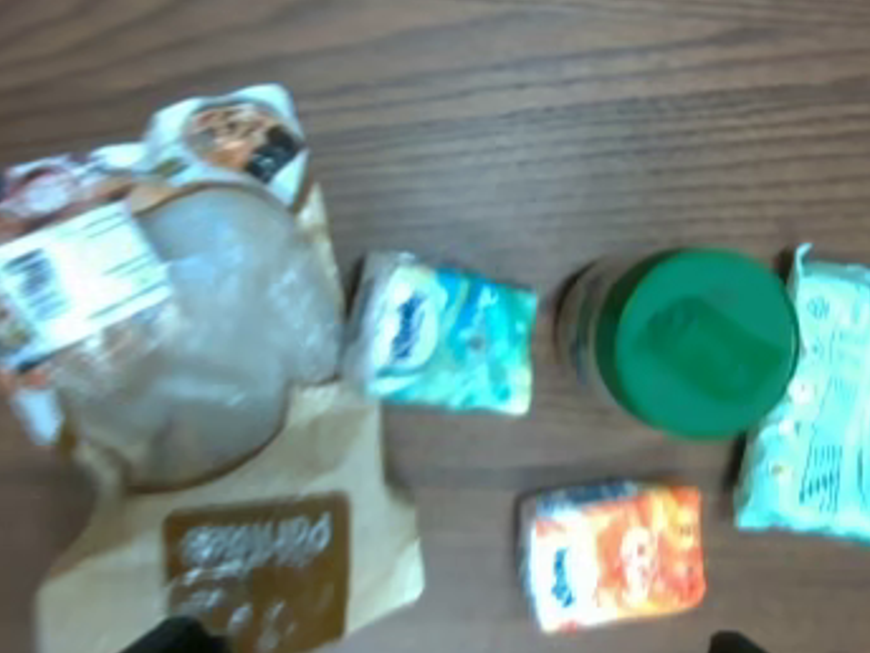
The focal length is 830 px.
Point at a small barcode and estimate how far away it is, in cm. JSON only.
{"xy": [31, 269], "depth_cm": 27.8}
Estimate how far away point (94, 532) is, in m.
0.308
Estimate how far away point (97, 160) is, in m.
0.290
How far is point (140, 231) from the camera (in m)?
0.292
